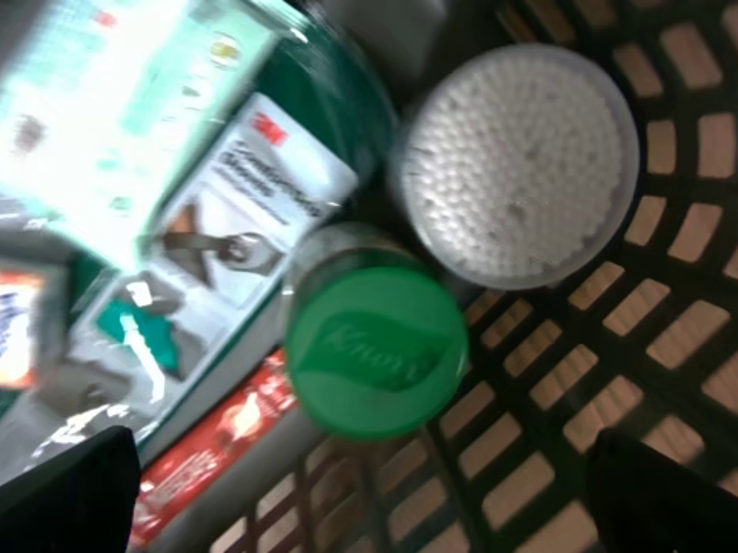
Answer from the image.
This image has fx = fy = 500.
Prompt: Suppose the red packet located at column 212, row 446 and the green-lidded jar located at column 375, row 352 were shifted, keeping their distances from the camera, so it looked straight through both. Which would be in front, the green-lidded jar located at column 375, row 352 or the red packet located at column 212, row 446?
Response: The green-lidded jar.

Prompt: To get the red packet located at column 212, row 446 sliding away from the green-lidded jar located at column 375, row 352, which side of it do I hit, left or right, camera view?
Response: Right.

Prompt: Imagine showing someone this image flipped left-to-right; which object would they see farther left, the green-lidded jar located at column 375, row 352 or the red packet located at column 212, row 446?
Response: The green-lidded jar.

Prompt: If a flash went off at the camera, which object would its light reach first, the green-lidded jar located at column 375, row 352 or the red packet located at column 212, row 446?
Response: The green-lidded jar.

